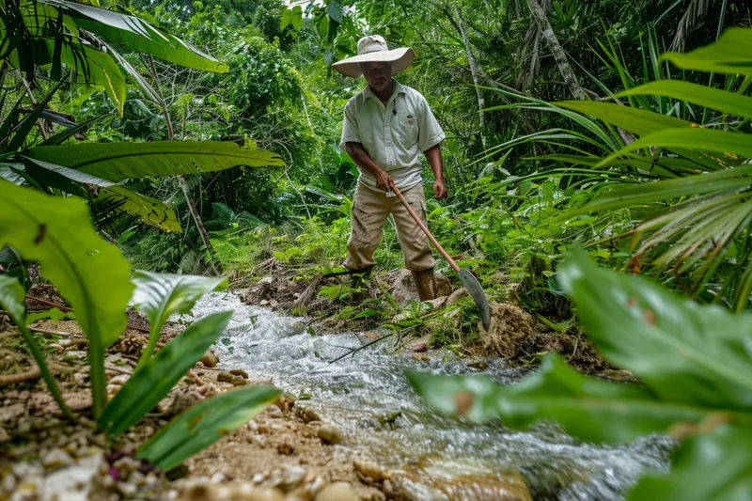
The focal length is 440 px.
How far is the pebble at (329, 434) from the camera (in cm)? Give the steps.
Edge pixels: (316, 435), (342, 435)
True size ≈ 6.8 cm
Apparent size = 342 − 316 = 26 px
Depth = focal length × true size / apparent size = 440 × 6.8 / 26 = 115.1 cm
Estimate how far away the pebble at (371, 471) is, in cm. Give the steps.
Edge pixels: (352, 463), (389, 477)
True size ≈ 8.7 cm
Apparent size = √((389 − 352)² + (477 − 463)²) = 40 px
Depth = focal length × true size / apparent size = 440 × 8.7 / 40 = 95.7 cm
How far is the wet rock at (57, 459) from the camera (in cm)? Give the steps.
Edge pixels: (42, 463), (70, 454)
True size ≈ 4.2 cm
Apparent size = √((70 − 42)² + (463 − 454)²) = 29 px
Depth = focal length × true size / apparent size = 440 × 4.2 / 29 = 63.7 cm
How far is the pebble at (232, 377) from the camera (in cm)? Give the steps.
Edge pixels: (216, 377), (248, 377)
True size ≈ 12.4 cm
Apparent size = 248 − 216 = 32 px
Depth = focal length × true size / apparent size = 440 × 12.4 / 32 = 170.5 cm
